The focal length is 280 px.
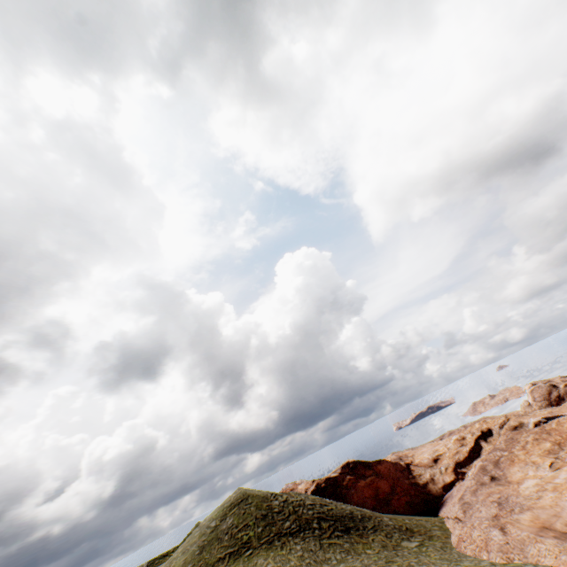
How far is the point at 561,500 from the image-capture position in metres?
22.3

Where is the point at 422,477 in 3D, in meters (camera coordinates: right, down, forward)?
(23.64, 33.01, 48.34)

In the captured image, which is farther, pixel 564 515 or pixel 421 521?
pixel 421 521

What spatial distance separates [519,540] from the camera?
18797 millimetres

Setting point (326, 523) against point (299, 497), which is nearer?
point (326, 523)

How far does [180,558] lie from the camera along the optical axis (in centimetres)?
2653

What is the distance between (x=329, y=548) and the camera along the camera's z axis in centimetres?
2384

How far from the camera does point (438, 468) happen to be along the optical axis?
48.7m

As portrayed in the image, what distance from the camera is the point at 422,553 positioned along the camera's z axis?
22.4 m

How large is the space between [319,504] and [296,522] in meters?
4.44

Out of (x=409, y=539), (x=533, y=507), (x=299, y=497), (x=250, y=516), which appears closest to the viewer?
(x=533, y=507)

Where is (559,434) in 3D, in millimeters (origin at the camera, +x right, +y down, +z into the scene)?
(35896, 19647, 36875)

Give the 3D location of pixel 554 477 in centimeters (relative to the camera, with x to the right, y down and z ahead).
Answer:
(2467, 1765, 2584)

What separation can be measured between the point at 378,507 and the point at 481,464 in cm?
1469

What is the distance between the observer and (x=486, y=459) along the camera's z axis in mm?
37094

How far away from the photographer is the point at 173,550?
4469cm

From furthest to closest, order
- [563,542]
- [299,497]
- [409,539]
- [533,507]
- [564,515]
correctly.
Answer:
[299,497] → [409,539] → [533,507] → [564,515] → [563,542]

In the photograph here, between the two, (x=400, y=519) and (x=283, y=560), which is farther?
(x=400, y=519)

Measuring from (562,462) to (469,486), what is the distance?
9681 millimetres

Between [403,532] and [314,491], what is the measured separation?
48.1 feet

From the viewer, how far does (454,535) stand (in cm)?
2458

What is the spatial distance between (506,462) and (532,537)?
2054cm

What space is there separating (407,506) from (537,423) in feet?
74.1
